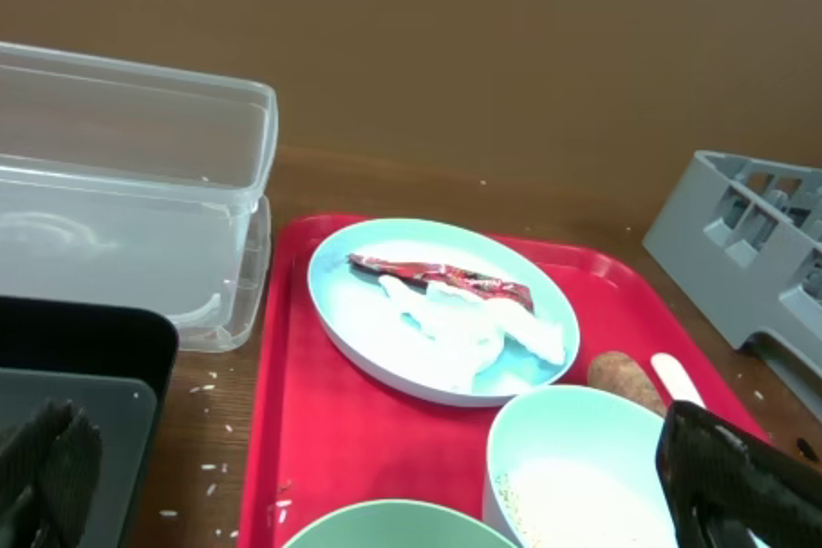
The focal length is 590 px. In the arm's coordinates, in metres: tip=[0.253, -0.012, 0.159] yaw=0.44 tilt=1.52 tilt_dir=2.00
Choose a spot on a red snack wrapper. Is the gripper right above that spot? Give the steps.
Red snack wrapper: at (488, 286)
Where the gripper would land: below the image
Gap right in the image ≈ 0.112 m
Gap up in the image ≈ 0.284 m
Image right, in the arm's axes = (cos(yaw), sin(yaw)) = (cos(0.44), sin(0.44)) = (0.905, 0.426)
Image up, in the arm's axes = (-sin(yaw), cos(yaw)) = (-0.426, 0.905)
Move = gap right · image right + gap up · image up = 0.112 · (0.905, 0.426) + 0.284 · (-0.426, 0.905) = (-0.020, 0.305) m
Goal = tip + move = (0.253, -0.012) + (-0.020, 0.305) = (0.233, 0.293) m
Distance to move = √((-0.020)² + 0.305²) = 0.306 m
Lined up (within 0.02 m)? 0.306 ≥ 0.02, so no
